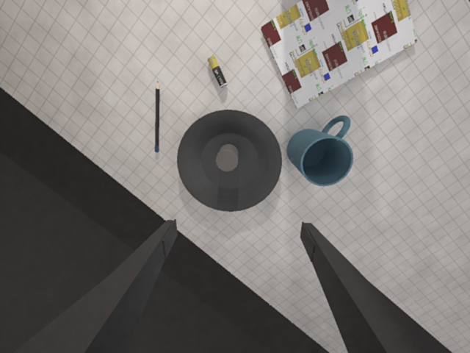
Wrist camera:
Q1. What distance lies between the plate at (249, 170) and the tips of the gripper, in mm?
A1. 263 mm.

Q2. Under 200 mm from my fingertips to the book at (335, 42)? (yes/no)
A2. No.

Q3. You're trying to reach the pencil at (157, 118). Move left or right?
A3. Left.

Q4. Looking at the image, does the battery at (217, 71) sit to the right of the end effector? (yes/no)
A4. No.

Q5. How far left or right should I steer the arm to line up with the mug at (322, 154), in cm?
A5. Right by 16.2 cm.

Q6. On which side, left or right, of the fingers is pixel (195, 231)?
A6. Left.

